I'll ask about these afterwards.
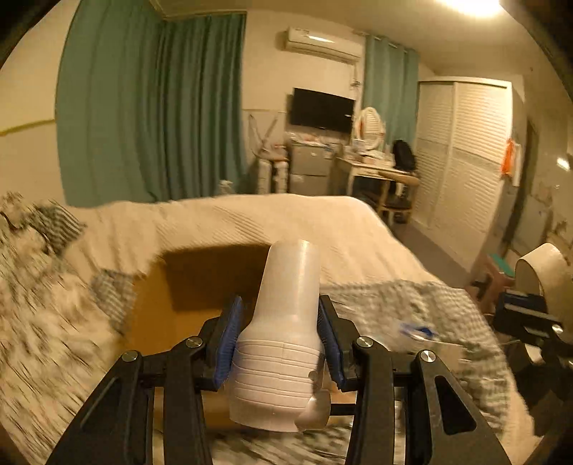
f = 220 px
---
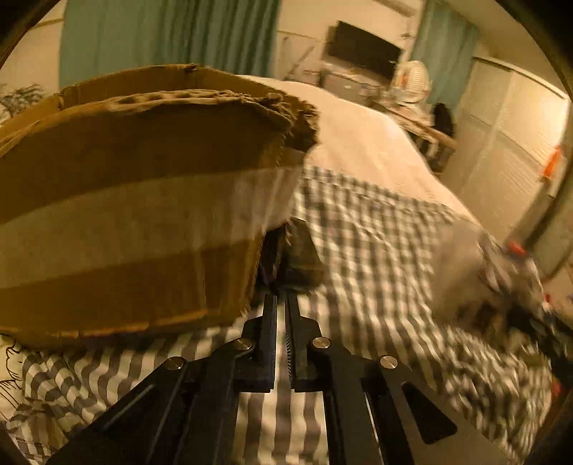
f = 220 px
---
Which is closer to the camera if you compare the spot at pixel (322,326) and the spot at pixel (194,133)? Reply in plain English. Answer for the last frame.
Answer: Going with the spot at pixel (194,133).
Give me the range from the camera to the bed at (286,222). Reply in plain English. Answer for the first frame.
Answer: It's roughly 67.1 cm from the lens.
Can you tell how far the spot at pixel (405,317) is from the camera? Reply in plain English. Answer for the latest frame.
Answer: Approximately 19.1 cm.
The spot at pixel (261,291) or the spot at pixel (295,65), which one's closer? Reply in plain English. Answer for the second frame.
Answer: The nearer one is the spot at pixel (261,291).
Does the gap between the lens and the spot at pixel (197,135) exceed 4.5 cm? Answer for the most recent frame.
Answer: yes
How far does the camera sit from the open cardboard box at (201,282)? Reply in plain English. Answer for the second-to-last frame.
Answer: Its depth is about 38.7 cm.
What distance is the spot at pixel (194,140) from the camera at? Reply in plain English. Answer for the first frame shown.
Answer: About 215.2 cm.
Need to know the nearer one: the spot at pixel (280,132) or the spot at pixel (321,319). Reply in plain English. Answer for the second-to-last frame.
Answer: The closer one is the spot at pixel (321,319).
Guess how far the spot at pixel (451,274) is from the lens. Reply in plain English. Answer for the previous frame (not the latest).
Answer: Roughly 165.5 cm from the viewpoint.
